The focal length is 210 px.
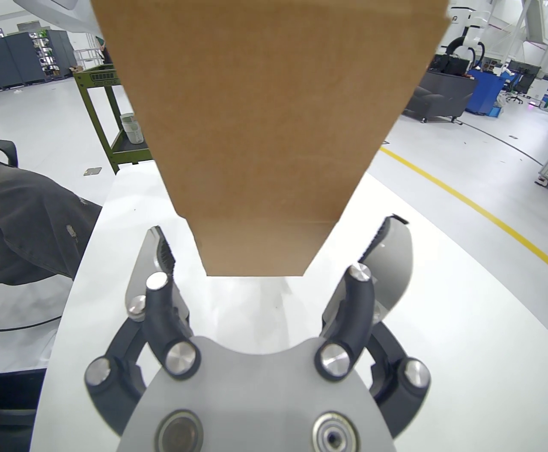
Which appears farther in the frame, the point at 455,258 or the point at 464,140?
the point at 464,140

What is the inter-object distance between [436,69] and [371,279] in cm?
426.1

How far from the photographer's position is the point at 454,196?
1.51 m

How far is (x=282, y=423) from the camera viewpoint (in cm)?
4.6

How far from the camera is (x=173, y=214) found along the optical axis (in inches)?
15.49

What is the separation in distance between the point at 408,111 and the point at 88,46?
20.340 ft

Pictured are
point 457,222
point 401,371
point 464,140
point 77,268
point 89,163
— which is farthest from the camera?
point 464,140

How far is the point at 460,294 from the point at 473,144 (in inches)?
133.63

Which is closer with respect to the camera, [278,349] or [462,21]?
[278,349]

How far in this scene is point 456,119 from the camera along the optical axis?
316.3 cm

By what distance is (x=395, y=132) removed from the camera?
8.328 ft

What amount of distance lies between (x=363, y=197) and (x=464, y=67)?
4.06 meters

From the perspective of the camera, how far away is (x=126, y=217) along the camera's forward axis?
38.8cm

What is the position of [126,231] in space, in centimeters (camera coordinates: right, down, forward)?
(-24.3, 2.1, 36.2)

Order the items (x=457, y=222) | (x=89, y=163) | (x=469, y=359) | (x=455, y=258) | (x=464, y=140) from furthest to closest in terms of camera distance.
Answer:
(x=464, y=140) → (x=89, y=163) → (x=457, y=222) → (x=455, y=258) → (x=469, y=359)

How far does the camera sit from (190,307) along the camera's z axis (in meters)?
0.27

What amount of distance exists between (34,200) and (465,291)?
0.81 m

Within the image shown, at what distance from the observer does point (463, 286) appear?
272 millimetres

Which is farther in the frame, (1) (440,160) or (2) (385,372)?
(1) (440,160)

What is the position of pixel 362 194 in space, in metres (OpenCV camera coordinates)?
(0.211, -0.055, 0.430)

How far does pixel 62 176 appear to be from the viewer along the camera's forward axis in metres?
1.62

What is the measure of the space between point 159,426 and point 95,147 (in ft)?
9.00

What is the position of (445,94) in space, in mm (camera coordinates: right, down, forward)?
(2635, -1812, 2673)
